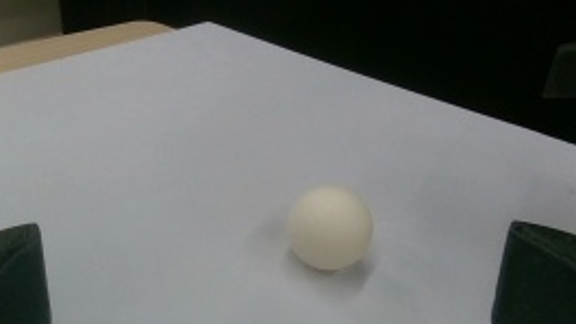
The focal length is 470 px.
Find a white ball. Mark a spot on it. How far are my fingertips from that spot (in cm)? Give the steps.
Where the fingertips would meet: at (261, 242), depth ≈ 11.4 cm
White ball: at (329, 216), depth ≈ 21.0 cm
Forward = object depth - fingertip depth = 21.0 - 11.4 = 9.6 cm
Right of the fingertips ≈ 3.8 cm
Down from the fingertips ≈ -0.5 cm
Straight-line distance = sqrt(forward^2 + right^2 + down^2) = sqrt(9.6^2 + 3.8^2 + (-0.5)^2) = 10.3 cm
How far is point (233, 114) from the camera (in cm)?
35.8
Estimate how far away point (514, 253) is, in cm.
7.9
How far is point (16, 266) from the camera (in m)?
0.076
